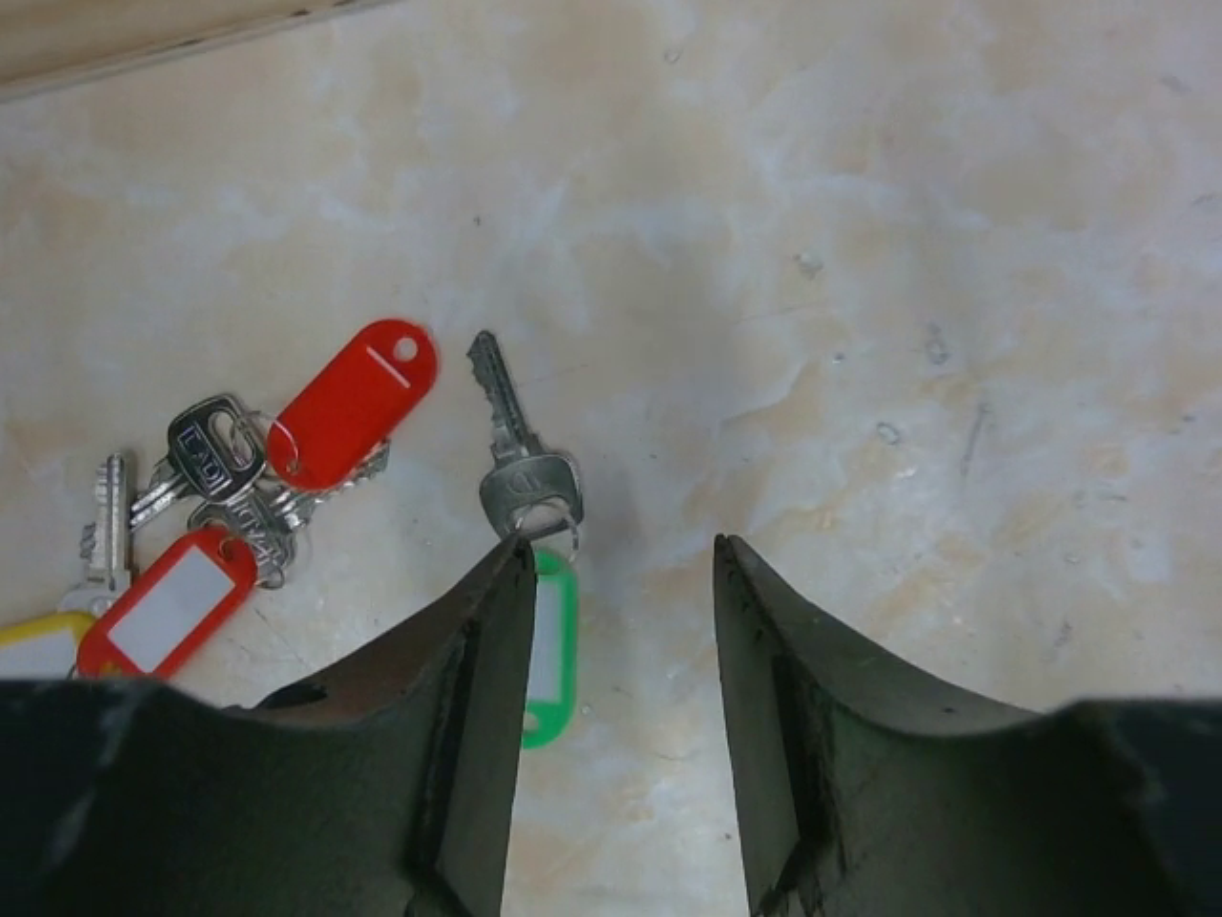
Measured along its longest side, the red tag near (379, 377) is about 1.9 inches.
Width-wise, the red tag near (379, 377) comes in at 0.8 inches.
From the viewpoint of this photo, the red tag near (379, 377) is 7.1 inches away.
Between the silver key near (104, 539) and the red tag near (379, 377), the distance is 3.1 inches.
